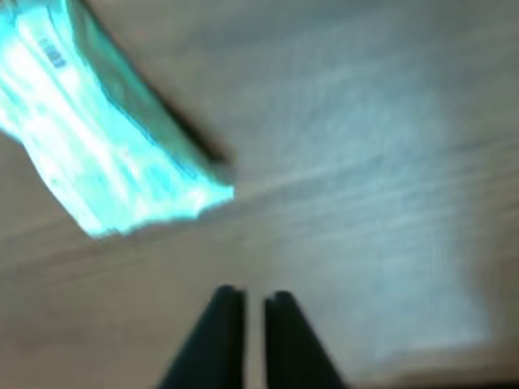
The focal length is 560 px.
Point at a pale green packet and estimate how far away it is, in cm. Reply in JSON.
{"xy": [35, 67], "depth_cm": 23.4}
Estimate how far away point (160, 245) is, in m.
0.319
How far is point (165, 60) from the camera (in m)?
0.249
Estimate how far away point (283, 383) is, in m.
0.063
